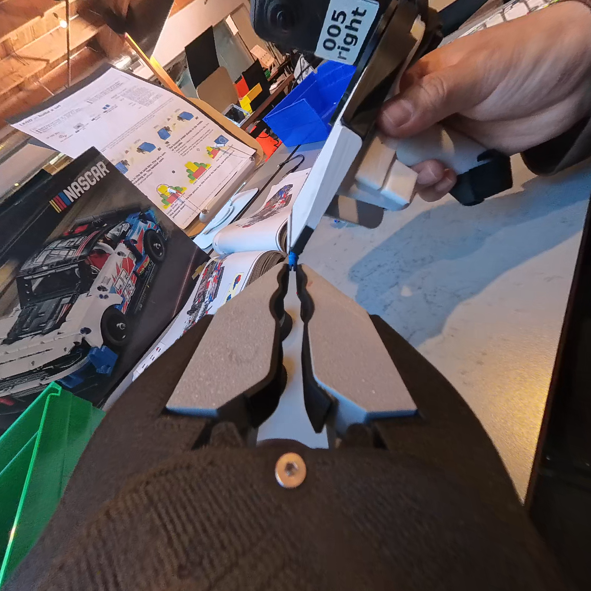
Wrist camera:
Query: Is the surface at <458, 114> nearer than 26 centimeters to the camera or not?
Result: yes
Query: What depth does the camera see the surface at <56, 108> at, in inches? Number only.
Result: 22.4
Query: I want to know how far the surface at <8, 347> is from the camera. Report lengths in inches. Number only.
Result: 13.9
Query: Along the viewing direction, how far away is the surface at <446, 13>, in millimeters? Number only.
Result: 543
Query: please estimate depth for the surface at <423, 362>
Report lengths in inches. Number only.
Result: 3.1
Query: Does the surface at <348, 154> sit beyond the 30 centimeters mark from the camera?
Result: no
